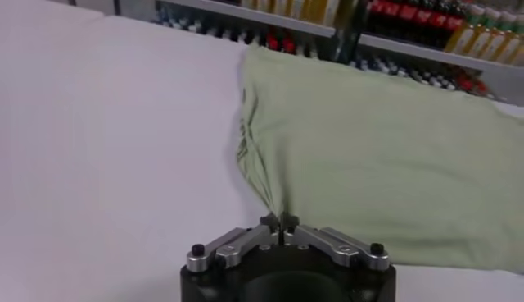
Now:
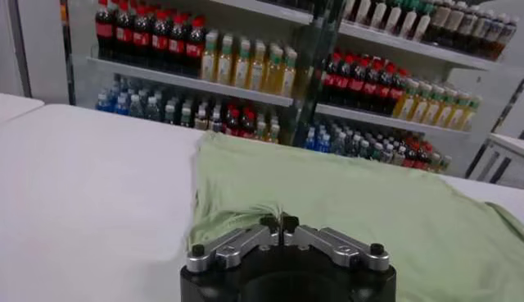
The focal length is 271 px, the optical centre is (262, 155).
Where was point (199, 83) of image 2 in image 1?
[238, 10]
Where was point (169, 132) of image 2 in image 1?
[214, 45]
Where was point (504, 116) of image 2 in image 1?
out of view
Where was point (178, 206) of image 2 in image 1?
[226, 101]
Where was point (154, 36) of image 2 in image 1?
out of view
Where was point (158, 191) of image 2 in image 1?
[209, 89]
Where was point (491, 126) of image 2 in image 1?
out of view
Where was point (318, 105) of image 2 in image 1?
[362, 36]
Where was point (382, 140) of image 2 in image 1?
[429, 78]
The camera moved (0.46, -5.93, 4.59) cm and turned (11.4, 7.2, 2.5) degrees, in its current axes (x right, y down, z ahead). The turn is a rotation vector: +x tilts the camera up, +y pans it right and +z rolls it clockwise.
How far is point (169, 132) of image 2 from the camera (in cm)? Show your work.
Match in image 1: (214, 45)
Lens distortion: small
With the camera's turn undone = (214, 45) rotated by (-11.4, -7.2, -2.5) degrees = (178, 104)
Disparity in y = 104 - 132 = -28 px
Pixels from centre = 104 - 155 = -51 px
Depth = (focal length · move down - pixels from centre · move ahead) / disparity = (271 · (-5.93) - (-51) · 4.59) / (-28) = (-1607.03 - (-234.09)) / (-28) = -1372.94 / (-28) = 49.0 cm
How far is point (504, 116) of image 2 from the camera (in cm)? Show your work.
Match in image 1: out of view, so can't triangulate
Depth by eye ≈ 131.7 cm
